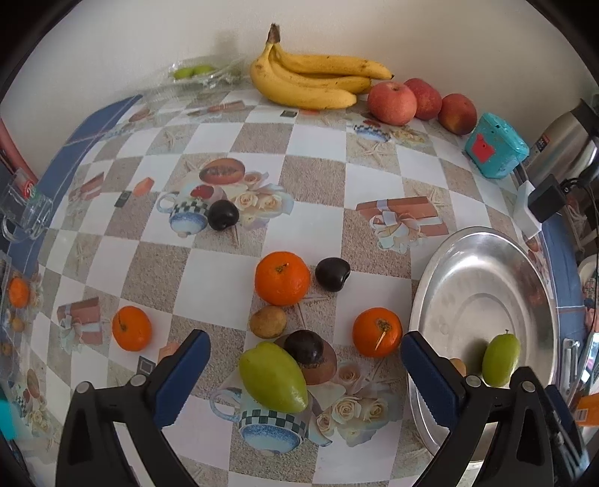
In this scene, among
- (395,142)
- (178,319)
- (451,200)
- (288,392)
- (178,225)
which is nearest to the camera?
(288,392)

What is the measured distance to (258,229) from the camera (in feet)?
0.65

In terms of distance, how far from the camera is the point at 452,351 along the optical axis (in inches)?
6.43

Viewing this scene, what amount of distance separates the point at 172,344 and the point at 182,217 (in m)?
0.12

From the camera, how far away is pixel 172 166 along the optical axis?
0.22 meters

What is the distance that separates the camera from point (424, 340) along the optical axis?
3.57 inches

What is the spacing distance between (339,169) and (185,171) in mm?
172

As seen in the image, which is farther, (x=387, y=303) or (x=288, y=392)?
(x=387, y=303)

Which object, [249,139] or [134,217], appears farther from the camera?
[249,139]

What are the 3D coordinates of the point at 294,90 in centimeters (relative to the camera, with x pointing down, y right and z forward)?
(-23.7, -1.3, 25.0)

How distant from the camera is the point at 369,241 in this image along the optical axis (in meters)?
0.20

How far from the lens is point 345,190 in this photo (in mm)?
216

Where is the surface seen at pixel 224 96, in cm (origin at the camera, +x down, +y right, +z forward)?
(-28.1, -13.2, 29.4)

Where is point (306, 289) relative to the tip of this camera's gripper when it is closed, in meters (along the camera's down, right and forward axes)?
(-0.017, 0.002, 0.028)

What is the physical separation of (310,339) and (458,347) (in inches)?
5.48

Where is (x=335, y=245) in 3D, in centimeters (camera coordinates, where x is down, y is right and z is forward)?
(-1.5, 2.7, 19.5)

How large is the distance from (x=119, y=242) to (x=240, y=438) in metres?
0.22

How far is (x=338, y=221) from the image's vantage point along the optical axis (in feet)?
0.67

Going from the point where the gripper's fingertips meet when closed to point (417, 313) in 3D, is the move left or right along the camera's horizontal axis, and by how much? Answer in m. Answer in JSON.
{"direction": "right", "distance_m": 0.079}

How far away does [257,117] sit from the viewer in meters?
0.26

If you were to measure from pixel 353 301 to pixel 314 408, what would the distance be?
8.9cm

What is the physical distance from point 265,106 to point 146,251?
25.2 centimetres

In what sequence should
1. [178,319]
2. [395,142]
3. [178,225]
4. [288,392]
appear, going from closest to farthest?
[288,392], [178,319], [178,225], [395,142]

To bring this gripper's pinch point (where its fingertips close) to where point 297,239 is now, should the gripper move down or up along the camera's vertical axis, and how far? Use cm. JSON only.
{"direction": "up", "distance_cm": 5.6}

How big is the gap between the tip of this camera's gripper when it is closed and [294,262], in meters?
0.04

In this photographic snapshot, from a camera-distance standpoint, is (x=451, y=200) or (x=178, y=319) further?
(x=451, y=200)

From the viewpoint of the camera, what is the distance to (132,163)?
226 mm
